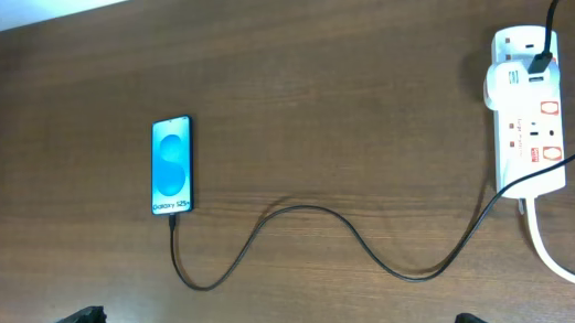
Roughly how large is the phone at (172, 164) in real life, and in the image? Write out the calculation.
Real size: about 15.8 cm
Endpoints: (172, 118), (172, 213)
Size in the image = 213 - 118 = 95 px
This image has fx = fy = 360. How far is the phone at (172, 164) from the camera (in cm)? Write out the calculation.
Depth = focal length * real size / size in the image = 360 * 15.8 / 95 = 59.9 cm
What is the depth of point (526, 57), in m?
0.427
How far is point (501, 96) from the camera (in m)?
0.402
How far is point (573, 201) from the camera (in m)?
0.408
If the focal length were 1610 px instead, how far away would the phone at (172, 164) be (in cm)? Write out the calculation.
Depth = focal length * real size / size in the image = 1610 * 15.8 / 95 = 267.8 cm
